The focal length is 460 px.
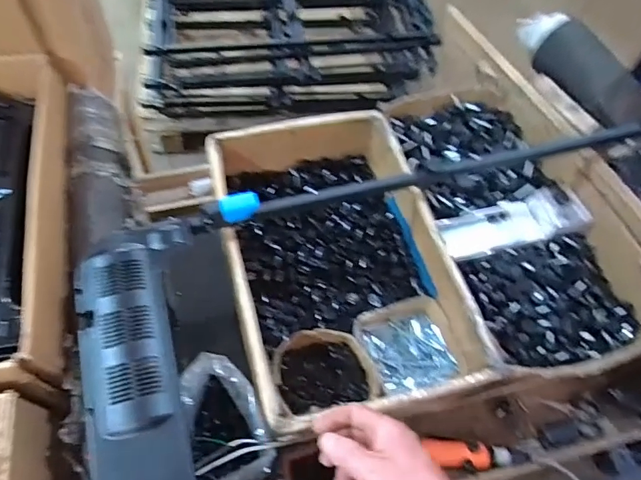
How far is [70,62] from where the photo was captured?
84.3cm

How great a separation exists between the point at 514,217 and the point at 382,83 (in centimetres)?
119.1

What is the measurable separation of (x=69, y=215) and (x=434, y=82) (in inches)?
59.21

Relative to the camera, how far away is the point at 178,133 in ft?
5.858

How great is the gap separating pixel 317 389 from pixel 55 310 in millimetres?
425

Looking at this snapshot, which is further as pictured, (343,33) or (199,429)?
(343,33)

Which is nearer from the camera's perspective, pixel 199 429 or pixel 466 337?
pixel 199 429

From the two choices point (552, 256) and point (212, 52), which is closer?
point (552, 256)

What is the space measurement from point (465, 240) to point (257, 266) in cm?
48.8

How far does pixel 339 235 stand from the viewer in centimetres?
91.7

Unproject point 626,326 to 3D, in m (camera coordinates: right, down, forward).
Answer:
(0.517, 0.147, 0.848)

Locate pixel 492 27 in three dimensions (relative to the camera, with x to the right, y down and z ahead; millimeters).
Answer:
(522, -659, 1467)

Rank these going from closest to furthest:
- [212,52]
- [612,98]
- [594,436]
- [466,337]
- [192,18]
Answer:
[466,337] < [594,436] < [612,98] < [212,52] < [192,18]

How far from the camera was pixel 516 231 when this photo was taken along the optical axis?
38.48 inches

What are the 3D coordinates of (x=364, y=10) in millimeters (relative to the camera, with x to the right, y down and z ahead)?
(197, -1086, 2174)

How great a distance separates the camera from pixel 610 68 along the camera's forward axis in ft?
3.273

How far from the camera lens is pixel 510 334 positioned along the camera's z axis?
2.729 feet

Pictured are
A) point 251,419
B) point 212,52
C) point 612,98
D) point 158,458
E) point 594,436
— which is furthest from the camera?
point 212,52

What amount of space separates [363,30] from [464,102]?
1346 mm

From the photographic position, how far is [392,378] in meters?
0.789

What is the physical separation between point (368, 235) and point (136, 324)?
1.563ft

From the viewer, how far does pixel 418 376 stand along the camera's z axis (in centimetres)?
79.3

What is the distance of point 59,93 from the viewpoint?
78.3 cm
